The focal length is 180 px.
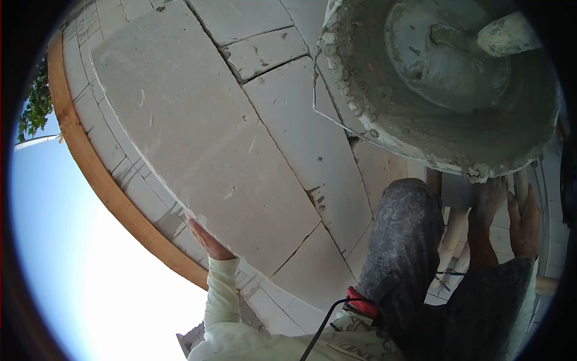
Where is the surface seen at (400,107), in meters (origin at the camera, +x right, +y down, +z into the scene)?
(0.130, -0.090, 0.187)

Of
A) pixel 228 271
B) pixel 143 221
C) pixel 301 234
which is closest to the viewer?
pixel 228 271

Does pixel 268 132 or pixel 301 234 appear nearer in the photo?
pixel 268 132

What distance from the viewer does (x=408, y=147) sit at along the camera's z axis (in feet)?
0.555

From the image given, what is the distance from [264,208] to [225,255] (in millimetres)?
123

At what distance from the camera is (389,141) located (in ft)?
0.585

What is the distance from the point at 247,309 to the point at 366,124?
154.1 cm

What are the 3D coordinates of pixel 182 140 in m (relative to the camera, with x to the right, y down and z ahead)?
(-0.167, -0.061, 0.235)

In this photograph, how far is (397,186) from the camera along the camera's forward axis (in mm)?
267

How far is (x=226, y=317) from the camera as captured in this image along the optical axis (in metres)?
0.299

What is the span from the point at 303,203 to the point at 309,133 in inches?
6.11

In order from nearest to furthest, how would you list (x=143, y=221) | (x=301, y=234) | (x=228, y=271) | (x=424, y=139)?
(x=424, y=139), (x=228, y=271), (x=301, y=234), (x=143, y=221)

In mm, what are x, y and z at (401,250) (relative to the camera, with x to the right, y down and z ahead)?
(160, 105, 229)

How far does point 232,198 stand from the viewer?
30.2 cm

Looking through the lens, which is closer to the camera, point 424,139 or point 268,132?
point 424,139

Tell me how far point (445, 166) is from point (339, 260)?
19.94 inches

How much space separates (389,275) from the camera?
234 mm

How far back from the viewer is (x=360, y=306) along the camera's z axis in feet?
1.090

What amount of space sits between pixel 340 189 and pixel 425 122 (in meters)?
0.330

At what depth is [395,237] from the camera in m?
0.239

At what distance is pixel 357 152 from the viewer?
51.7 centimetres

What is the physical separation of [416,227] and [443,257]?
53.9 cm
